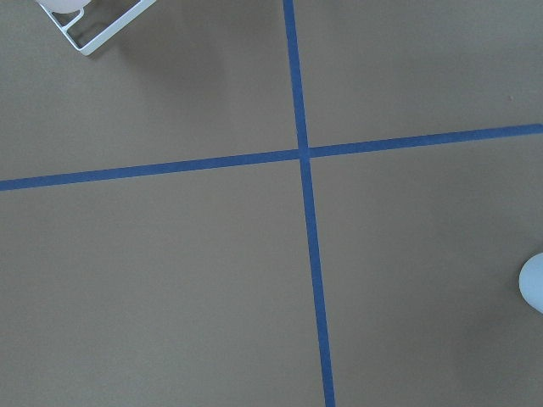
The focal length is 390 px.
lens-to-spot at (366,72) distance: 0.385 metres
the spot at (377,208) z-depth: 0.386 metres
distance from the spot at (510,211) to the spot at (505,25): 0.181 metres
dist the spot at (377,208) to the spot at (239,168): 0.140 metres
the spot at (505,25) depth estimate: 0.381 metres
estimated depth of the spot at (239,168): 0.388 metres
